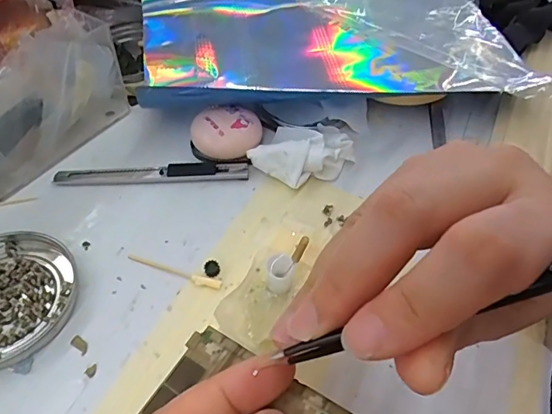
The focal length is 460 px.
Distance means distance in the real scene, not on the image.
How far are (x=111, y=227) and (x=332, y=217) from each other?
0.138 metres

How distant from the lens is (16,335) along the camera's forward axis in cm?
24.4

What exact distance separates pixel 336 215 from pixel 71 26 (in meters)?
0.224

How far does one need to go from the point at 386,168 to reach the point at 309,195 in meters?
0.074

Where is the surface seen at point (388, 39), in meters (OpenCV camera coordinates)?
(0.096, -0.144, 0.391)

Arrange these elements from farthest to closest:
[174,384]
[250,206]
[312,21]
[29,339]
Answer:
[312,21] > [250,206] > [29,339] > [174,384]

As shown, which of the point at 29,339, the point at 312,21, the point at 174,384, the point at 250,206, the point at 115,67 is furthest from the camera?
the point at 312,21

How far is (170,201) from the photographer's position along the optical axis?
0.986 ft

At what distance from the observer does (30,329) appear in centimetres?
24.7

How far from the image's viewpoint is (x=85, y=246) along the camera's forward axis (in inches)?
11.11

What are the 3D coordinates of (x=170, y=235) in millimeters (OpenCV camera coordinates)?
(-64, 17, 287)

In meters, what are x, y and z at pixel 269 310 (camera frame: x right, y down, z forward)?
(-0.003, 0.049, 0.217)

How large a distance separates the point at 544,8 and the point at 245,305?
1.327 feet

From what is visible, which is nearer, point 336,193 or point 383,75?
point 336,193

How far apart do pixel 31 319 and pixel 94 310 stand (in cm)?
3.1

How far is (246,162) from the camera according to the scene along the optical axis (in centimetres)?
31.7

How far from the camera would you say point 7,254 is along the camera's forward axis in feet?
0.903

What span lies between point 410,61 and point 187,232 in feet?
0.755

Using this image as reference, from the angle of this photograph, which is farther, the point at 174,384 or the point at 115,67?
the point at 115,67

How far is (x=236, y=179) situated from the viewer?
0.313 m

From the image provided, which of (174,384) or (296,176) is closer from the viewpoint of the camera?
(174,384)

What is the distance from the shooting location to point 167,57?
1.219 feet

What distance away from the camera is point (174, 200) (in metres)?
0.302
